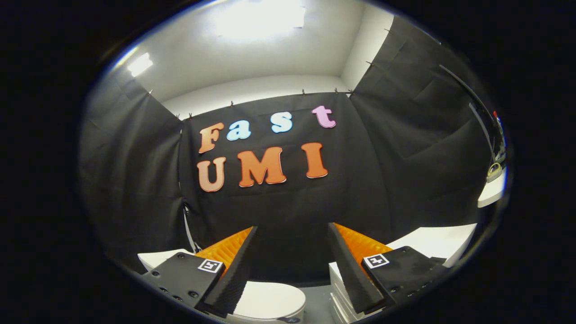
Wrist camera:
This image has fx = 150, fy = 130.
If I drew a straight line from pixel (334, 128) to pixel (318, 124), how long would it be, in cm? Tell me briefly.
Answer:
Close to 13.4 cm.
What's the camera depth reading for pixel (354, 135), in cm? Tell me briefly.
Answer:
Somewhere near 110.3 cm.
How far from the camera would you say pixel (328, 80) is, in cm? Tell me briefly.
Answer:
The camera is 173.0 cm from pixel (328, 80).
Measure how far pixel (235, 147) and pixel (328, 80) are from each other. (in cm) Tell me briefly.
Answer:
It comes to 173.1 cm.
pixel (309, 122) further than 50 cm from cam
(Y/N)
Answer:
Y.
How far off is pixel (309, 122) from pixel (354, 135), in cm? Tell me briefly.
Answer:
Estimated: 39.6 cm.
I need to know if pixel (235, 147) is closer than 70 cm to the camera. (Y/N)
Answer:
N.
